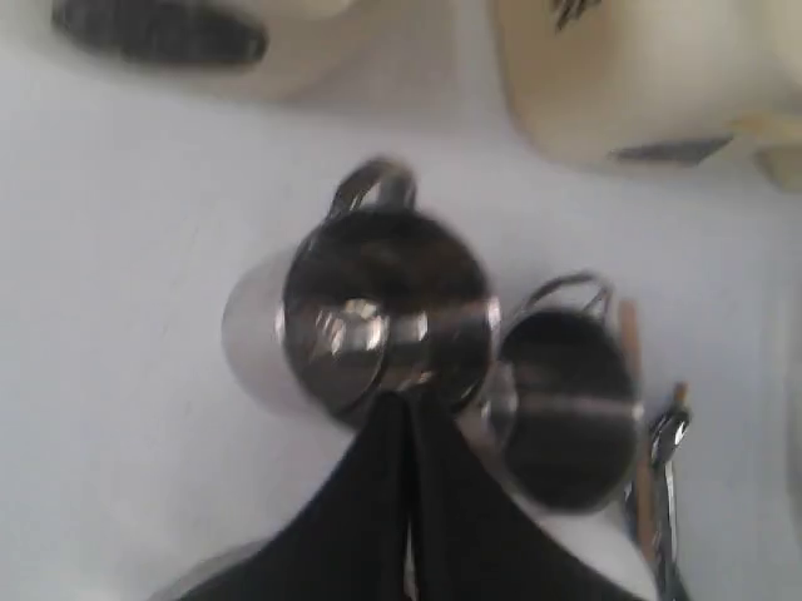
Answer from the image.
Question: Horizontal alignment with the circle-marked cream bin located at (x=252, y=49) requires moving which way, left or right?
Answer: left

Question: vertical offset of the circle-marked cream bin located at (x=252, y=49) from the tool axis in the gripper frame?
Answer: 6.9 cm up

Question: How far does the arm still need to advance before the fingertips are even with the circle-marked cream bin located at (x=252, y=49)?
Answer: 14.2 cm

